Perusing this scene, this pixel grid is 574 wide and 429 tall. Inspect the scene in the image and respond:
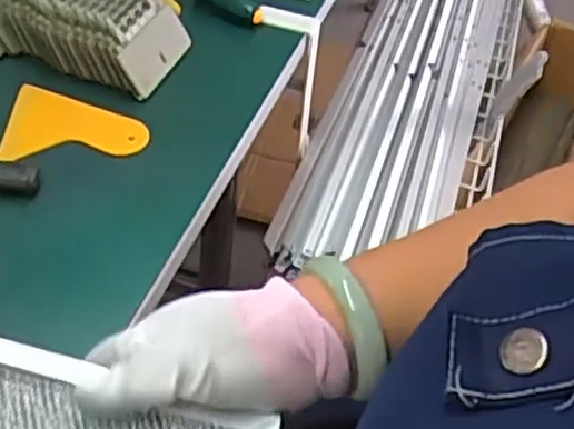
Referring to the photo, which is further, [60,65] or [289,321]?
[60,65]

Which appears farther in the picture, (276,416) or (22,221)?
(22,221)

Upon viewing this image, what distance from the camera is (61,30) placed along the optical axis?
1.837 ft

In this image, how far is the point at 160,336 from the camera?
373mm

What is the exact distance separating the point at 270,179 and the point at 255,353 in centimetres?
118.1

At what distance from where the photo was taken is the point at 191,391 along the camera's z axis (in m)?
0.36

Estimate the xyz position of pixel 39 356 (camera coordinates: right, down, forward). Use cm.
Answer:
(-12.0, 6.8, 38.2)

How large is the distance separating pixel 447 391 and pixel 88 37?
415mm

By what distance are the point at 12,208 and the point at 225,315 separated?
19.9cm

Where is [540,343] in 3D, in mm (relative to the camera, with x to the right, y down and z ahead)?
(75, 38, 239)

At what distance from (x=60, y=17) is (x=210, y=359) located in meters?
0.33

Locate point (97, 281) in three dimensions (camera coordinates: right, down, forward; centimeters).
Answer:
(-12.4, 4.3, 50.9)

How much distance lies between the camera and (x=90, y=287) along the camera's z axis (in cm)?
50.8

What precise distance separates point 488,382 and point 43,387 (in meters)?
0.23

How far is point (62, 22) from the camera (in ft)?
1.84

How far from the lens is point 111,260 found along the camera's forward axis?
51.3cm

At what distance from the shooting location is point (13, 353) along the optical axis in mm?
382

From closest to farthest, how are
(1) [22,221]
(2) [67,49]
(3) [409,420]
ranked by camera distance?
(3) [409,420], (1) [22,221], (2) [67,49]

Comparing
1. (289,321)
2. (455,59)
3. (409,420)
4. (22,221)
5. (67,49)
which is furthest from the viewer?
(455,59)

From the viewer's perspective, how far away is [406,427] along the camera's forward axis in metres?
0.25

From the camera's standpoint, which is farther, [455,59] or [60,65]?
[455,59]

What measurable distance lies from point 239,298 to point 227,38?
12.67 inches

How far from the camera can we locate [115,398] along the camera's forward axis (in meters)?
0.36
